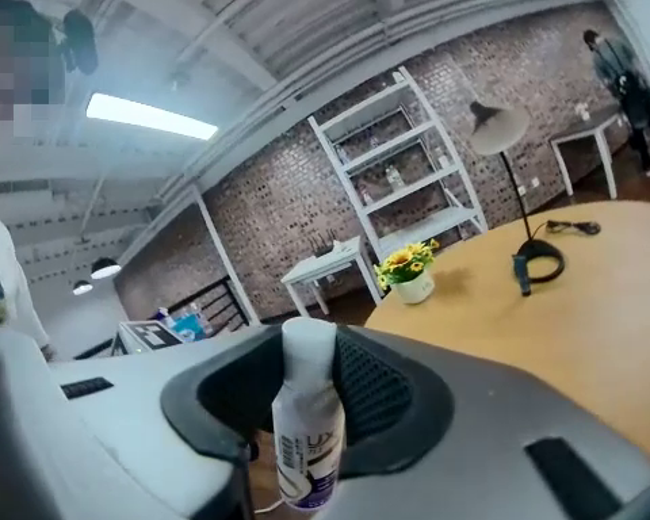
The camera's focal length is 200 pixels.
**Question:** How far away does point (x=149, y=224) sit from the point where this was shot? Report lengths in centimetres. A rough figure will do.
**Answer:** Depth: 351 centimetres.

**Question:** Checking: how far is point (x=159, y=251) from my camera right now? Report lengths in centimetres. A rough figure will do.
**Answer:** It's roughly 365 centimetres from the lens.

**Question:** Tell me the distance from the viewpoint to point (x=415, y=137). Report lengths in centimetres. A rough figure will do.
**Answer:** Estimated at 167 centimetres.

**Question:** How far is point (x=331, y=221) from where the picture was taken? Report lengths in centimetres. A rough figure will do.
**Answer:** It's roughly 255 centimetres from the lens.

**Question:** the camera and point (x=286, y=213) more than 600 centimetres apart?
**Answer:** No

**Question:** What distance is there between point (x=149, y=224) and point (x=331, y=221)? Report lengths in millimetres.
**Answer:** Roughly 3996 millimetres in a straight line.

